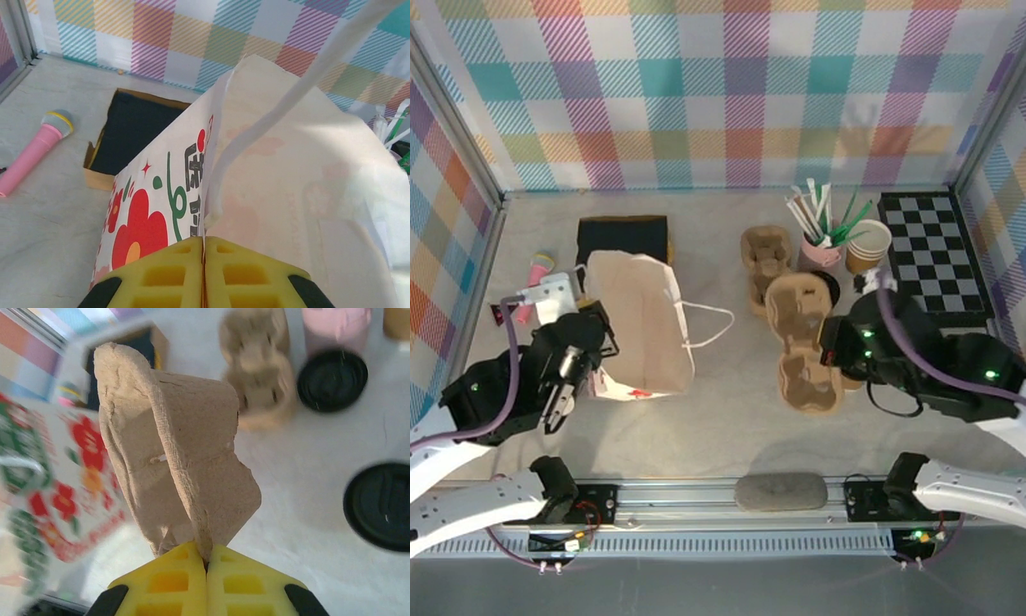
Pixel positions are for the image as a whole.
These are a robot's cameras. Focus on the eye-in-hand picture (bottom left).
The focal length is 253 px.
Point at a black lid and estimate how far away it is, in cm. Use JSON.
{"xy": [332, 378], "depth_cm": 36.7}
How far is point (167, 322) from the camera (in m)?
0.615
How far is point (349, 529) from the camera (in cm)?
33.0
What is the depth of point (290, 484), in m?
0.379
